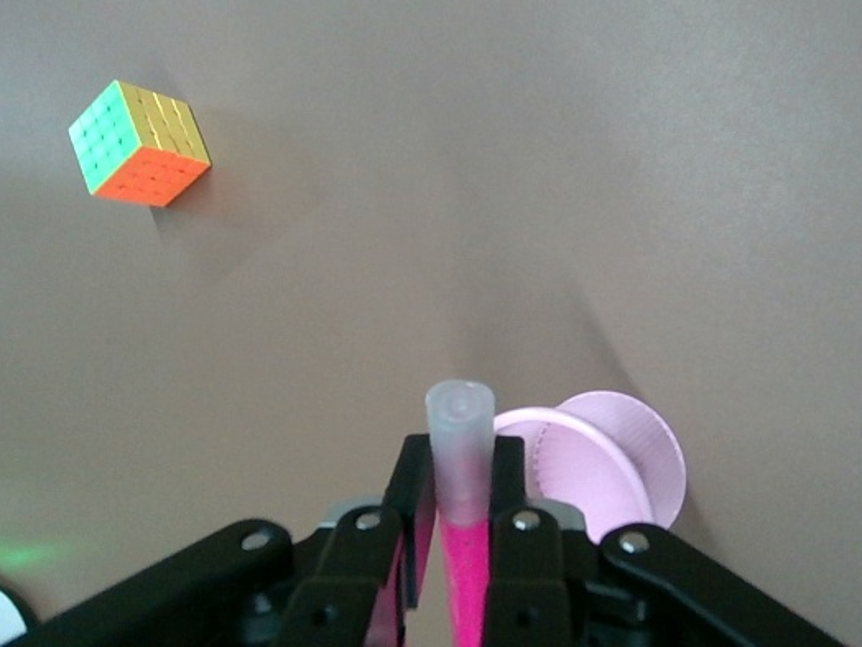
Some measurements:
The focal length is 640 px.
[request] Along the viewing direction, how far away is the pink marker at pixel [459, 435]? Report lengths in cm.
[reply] 14.7
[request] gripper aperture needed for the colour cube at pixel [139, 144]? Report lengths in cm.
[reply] 9.5
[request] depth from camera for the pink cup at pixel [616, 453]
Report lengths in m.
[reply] 0.241
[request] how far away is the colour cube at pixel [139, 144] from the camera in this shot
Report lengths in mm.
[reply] 423
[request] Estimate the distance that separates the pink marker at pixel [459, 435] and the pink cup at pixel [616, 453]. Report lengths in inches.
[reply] 4.4
